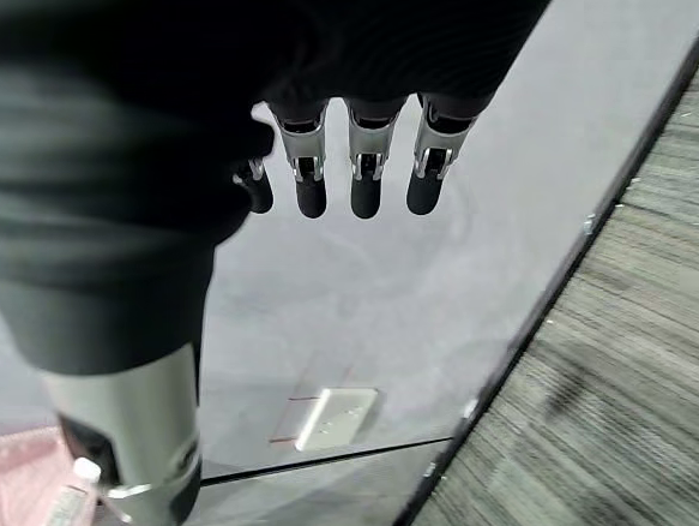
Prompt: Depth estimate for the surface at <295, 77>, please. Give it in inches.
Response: roughly 2.9 inches

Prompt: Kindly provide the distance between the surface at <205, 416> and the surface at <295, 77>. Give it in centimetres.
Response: roughly 35.5 centimetres

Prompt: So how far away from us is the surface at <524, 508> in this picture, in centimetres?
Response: roughly 63.0 centimetres

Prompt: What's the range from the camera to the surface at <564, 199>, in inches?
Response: roughly 20.8 inches

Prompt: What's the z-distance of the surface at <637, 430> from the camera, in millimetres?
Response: roughly 564 millimetres

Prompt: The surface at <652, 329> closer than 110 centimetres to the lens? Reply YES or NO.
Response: YES

